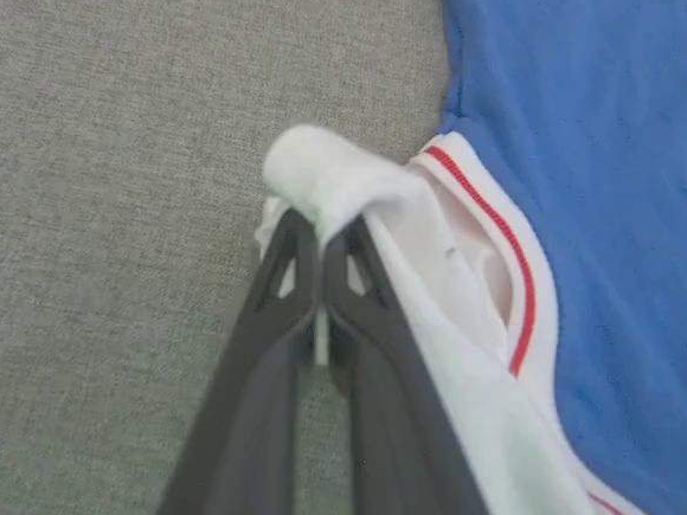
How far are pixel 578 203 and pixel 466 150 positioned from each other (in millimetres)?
42

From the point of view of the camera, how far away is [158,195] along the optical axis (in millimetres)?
153

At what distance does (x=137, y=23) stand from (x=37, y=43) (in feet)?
0.101

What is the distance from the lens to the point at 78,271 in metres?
0.143

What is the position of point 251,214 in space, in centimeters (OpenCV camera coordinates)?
(-2.5, -1.2, 15.7)

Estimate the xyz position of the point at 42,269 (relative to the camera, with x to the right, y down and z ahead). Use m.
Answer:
(-0.076, 0.003, 0.141)

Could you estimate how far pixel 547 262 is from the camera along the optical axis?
16.5cm

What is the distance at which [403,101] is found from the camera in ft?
0.597

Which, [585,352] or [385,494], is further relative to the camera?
[585,352]

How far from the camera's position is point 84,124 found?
0.155 meters

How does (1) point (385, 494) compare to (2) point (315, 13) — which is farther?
(2) point (315, 13)

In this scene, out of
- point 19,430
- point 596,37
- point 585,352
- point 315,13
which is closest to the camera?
point 19,430

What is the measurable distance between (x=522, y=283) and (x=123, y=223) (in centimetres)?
10.7

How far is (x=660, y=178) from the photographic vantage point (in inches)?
7.59

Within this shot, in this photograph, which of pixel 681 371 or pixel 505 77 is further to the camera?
pixel 505 77

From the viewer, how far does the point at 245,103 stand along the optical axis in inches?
6.65

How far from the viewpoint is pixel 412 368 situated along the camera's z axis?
0.073m

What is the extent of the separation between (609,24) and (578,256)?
106 mm

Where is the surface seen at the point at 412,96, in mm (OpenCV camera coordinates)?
(23, -53, 183)

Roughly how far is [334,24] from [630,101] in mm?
108

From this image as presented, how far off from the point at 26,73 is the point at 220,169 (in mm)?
65

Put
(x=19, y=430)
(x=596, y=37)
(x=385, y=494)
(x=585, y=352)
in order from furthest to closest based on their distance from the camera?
(x=596, y=37), (x=585, y=352), (x=19, y=430), (x=385, y=494)

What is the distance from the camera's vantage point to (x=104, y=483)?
0.432ft
